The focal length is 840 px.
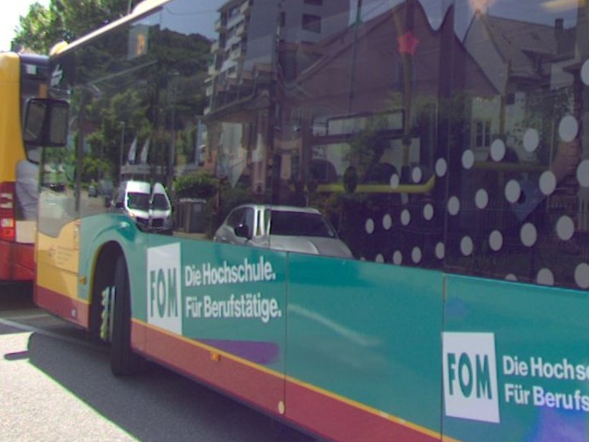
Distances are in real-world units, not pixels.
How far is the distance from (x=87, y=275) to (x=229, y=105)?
10.5 ft

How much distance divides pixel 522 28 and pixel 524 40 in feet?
1.60

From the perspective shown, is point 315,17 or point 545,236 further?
point 545,236

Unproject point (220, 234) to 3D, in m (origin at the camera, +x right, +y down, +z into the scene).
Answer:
(-0.42, 0.07, 5.09)

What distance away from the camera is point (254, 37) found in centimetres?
548

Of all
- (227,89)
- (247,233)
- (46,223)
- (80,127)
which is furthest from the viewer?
(227,89)

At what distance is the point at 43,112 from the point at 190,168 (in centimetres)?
249

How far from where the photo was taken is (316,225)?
4.06 metres

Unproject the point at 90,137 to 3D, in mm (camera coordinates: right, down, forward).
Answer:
(-1739, -726, 7667)

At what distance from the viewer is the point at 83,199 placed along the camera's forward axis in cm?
759

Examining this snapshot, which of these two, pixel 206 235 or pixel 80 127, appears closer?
pixel 206 235

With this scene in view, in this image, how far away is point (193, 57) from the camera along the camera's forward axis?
643 centimetres

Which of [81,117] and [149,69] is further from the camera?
[81,117]

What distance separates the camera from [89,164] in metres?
7.63

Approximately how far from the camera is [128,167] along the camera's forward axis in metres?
7.06

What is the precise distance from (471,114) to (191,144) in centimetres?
430

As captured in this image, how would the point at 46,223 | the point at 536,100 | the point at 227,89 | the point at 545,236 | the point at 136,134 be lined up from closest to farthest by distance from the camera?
the point at 536,100
the point at 545,236
the point at 136,134
the point at 46,223
the point at 227,89

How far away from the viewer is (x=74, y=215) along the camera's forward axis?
303 inches

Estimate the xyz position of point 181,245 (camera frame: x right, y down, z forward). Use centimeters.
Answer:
(-71, 14, 564)

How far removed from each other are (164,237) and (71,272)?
2302 mm

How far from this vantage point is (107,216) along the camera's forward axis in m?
7.06

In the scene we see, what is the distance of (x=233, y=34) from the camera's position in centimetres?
575

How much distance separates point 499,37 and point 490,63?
0.84 feet
